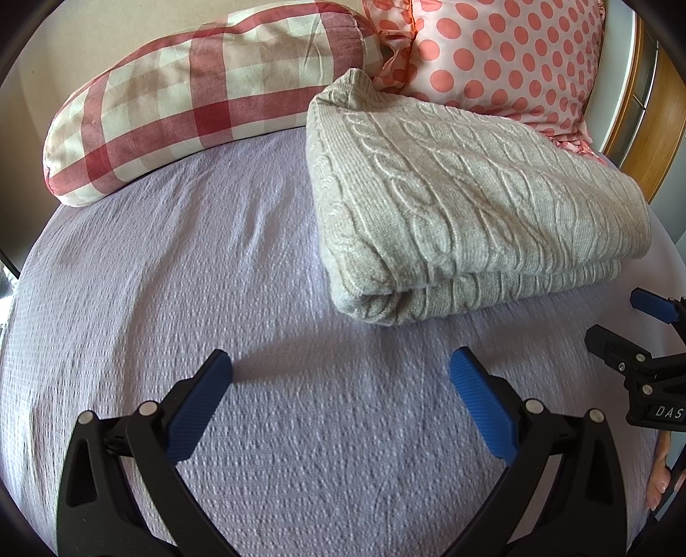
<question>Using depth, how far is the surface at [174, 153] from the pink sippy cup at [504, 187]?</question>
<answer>I can't answer that: there isn't a pink sippy cup in the photo.</answer>
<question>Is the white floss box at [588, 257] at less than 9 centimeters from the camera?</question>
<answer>I don't see a white floss box.</answer>
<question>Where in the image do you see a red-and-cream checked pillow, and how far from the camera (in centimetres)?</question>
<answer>[206, 90], 16.6 centimeters</answer>
